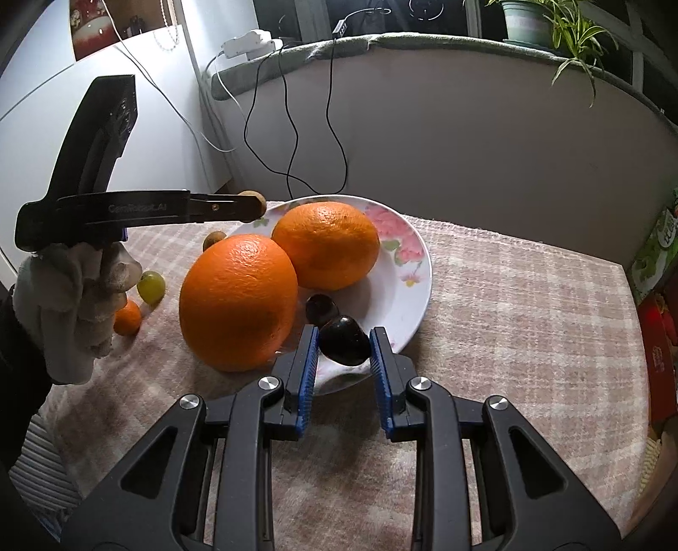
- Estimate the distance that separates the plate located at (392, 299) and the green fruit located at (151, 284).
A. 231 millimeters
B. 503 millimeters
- A. 231 millimeters
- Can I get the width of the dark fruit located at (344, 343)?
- 21 millimeters
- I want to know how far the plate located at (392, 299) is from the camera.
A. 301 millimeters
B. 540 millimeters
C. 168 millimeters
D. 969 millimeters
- C. 168 millimeters
